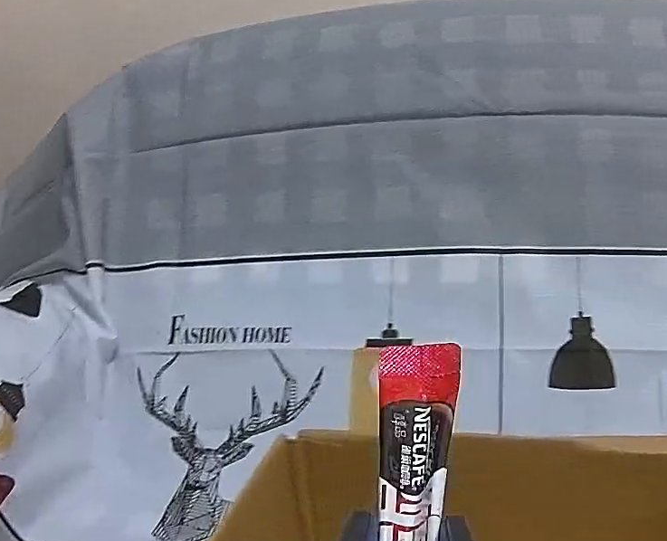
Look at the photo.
1. how far away is the point at [185, 418] from the camera in this shot
Options: 1106 millimeters | 344 millimeters | 1984 millimeters | 617 millimeters
617 millimeters
2. Q: distance between the point at [288, 57] and the point at [64, 493]?
Options: 269 millimeters | 472 millimeters
472 millimeters
3. Camera-to-point at [633, 108] range?
Options: 1141 millimeters | 571 millimeters
571 millimeters
4. what depth is the point at [262, 525] at
Options: 184 millimeters | 345 millimeters
345 millimeters
5. How far does the camera sit from the point at [288, 57]?
Options: 162 millimeters | 261 millimeters | 419 millimeters | 672 millimeters
672 millimeters
6. How far does the camera sit from the point at [64, 493]?
Options: 2058 millimeters | 560 millimeters | 1073 millimeters
560 millimeters
